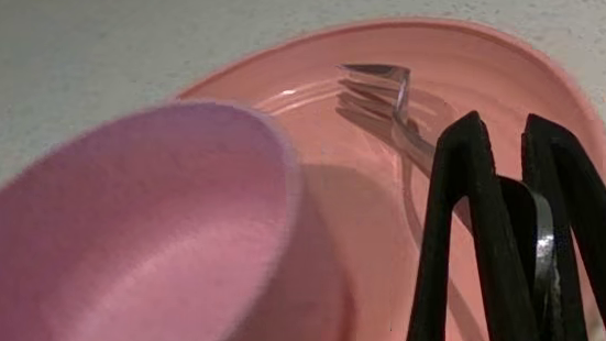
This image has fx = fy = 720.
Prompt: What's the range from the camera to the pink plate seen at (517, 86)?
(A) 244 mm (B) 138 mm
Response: A

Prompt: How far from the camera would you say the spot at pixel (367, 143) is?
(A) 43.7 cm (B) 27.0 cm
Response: B

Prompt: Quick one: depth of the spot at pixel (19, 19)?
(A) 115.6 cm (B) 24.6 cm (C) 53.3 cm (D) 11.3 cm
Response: C

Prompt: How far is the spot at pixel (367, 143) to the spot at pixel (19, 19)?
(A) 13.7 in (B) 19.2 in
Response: A

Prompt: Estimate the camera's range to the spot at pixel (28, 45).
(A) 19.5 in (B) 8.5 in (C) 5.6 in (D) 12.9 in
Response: A

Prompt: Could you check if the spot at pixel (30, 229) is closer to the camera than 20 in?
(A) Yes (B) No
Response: A

